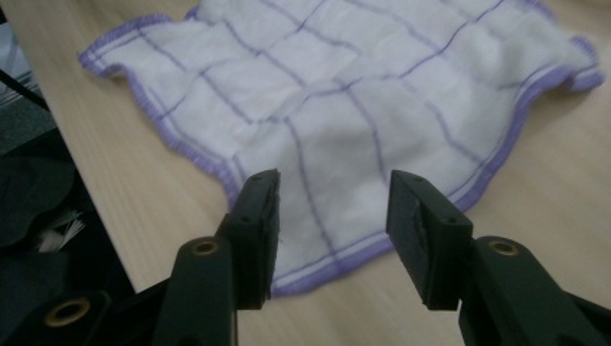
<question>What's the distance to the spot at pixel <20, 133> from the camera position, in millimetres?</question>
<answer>It's roughly 951 mm from the lens.</answer>
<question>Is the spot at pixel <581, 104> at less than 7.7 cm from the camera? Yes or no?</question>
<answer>no</answer>
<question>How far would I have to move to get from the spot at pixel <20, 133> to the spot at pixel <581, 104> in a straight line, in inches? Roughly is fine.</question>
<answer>51 in</answer>
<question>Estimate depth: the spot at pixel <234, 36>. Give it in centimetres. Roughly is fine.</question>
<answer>Its depth is about 23 cm.</answer>
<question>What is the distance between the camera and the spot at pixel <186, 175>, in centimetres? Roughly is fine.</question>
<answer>Looks like 18 cm.</answer>
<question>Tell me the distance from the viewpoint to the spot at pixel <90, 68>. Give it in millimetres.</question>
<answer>Around 221 mm.</answer>
